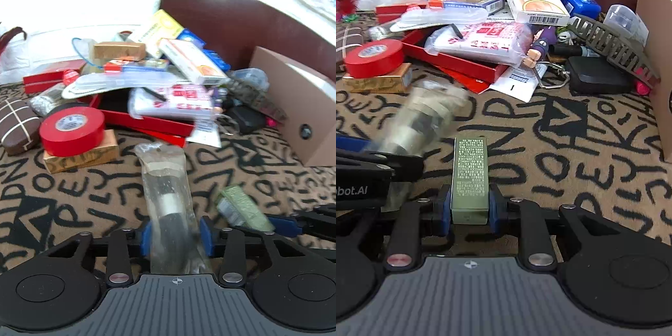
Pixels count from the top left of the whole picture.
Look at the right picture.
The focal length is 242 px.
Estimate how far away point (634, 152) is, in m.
0.182
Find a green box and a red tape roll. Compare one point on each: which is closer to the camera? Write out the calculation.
Green box: pixel (469, 178), depth: about 13.6 cm
Red tape roll: pixel (374, 57), depth: about 25.0 cm
Depths: 13.6 < 25.0
Closer to the camera: green box
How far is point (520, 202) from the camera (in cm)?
9.6
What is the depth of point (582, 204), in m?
0.154
